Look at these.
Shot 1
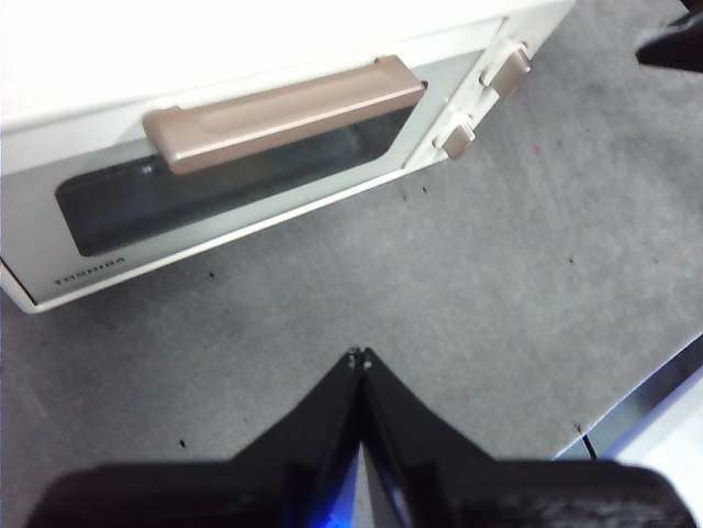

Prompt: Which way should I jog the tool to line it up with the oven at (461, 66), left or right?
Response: Right, judging by the image.

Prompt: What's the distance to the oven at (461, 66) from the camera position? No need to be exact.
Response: It's 32 cm away.

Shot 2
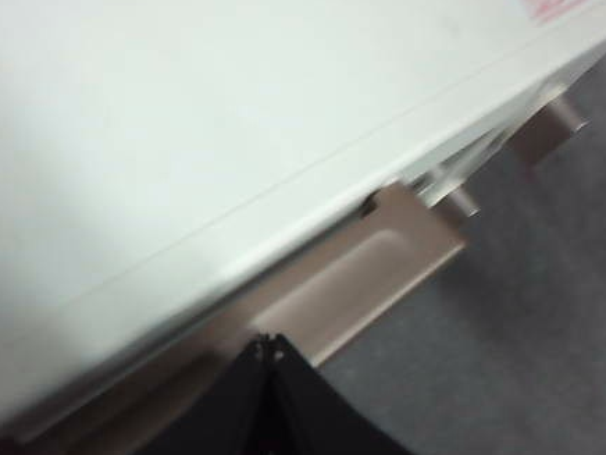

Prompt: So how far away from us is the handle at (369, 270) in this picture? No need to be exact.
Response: The camera is 16 cm from the handle at (369, 270).

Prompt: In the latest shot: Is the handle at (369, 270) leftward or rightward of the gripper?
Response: Right, I think.

